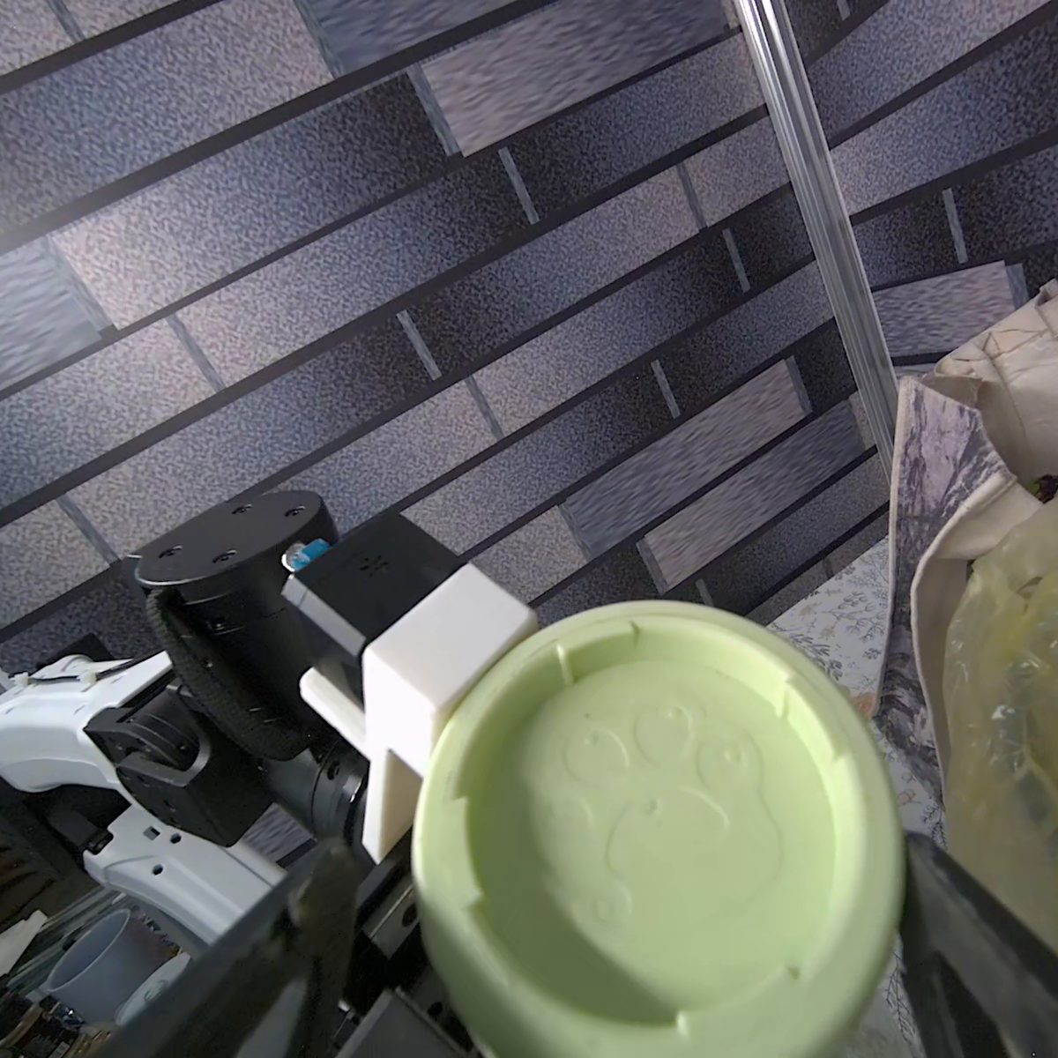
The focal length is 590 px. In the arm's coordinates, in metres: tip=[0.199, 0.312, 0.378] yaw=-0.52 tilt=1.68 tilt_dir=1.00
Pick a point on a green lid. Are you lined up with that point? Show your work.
Green lid: at (656, 831)
Where the gripper would land if it went straight down: (618, 871)
Gap right in the picture ≈ 0.009 m
Gap up in the picture ≈ -0.001 m
Picture right, in the arm's axes = (cos(yaw), sin(yaw)) = (cos(-0.52), sin(-0.52)) = (0.868, -0.497)
Picture up, in the arm's axes = (-sin(yaw), cos(yaw)) = (0.497, 0.868)
Move = gap right × picture right + gap up × picture up = 0.009 × (0.868, -0.497) + (-0.001) × (0.497, 0.868) = (0.007, -0.005) m
Goal = tip + move = (0.199, 0.312) + (0.007, -0.005) = (0.206, 0.307) m
Distance to move = √(0.007² + (-0.005)²) = 0.009 m
Lined up (within 0.02 m)? 0.009 < 0.02, so yes
